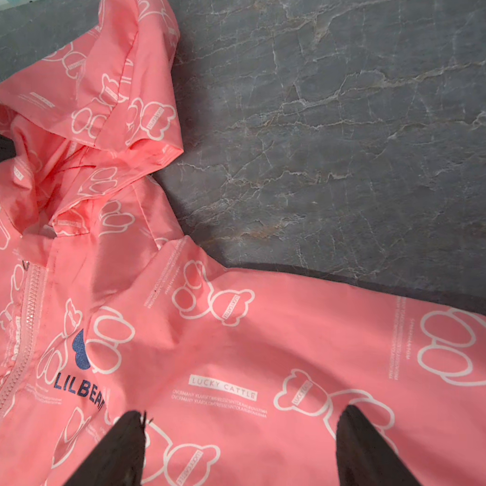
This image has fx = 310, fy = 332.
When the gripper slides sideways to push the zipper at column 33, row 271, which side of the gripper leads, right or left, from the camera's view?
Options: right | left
left
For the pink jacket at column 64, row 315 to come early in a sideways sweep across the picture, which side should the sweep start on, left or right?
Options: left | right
left
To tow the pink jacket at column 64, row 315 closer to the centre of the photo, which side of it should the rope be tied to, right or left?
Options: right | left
right
